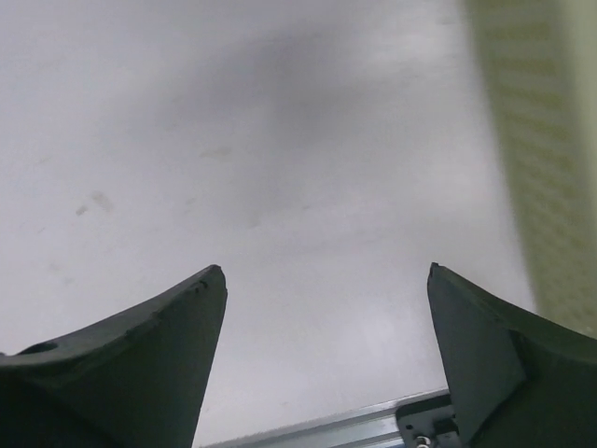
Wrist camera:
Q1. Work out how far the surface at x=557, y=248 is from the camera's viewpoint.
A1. 25.7 cm

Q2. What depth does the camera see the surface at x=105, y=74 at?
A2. 24.0 cm

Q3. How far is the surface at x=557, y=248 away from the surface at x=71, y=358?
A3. 28.3 cm

